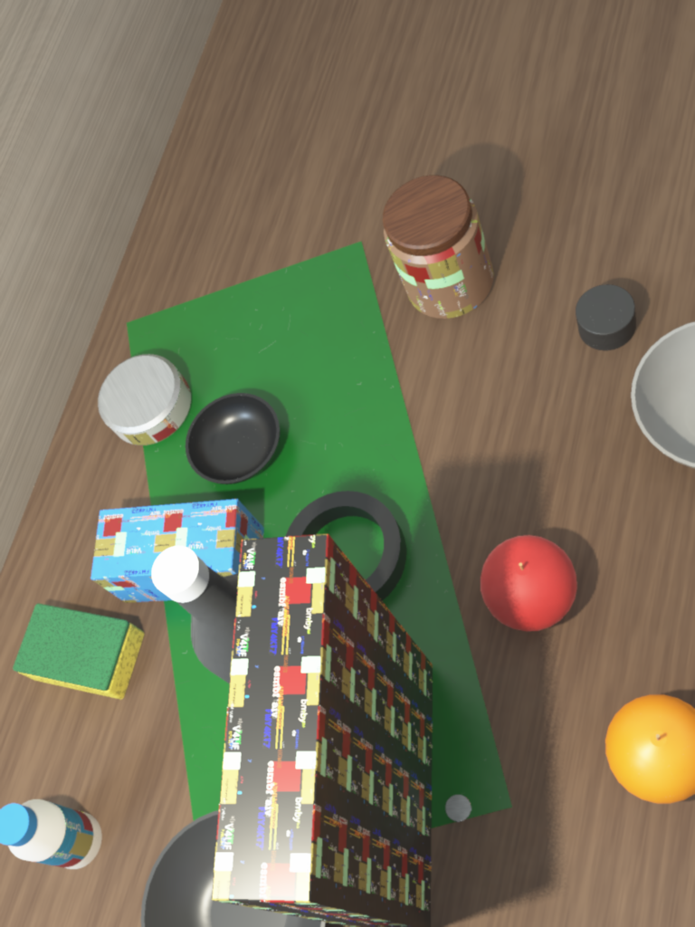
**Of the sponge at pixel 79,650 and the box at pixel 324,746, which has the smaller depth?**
Should be the box.

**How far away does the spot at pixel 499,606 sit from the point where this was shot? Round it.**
That's 34 inches.

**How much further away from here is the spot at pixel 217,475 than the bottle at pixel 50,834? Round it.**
By about 7 inches.

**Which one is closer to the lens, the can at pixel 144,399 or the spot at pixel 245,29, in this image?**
The closer one is the can at pixel 144,399.

